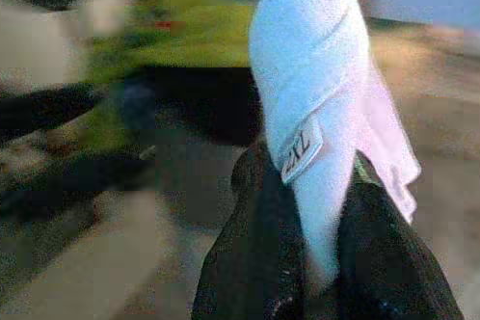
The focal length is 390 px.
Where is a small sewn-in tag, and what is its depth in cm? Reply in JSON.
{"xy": [307, 144], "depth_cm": 6.7}
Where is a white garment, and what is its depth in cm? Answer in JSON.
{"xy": [311, 60], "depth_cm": 6.8}
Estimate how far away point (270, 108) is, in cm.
7.3
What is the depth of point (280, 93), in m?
0.071
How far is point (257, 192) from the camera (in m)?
0.066
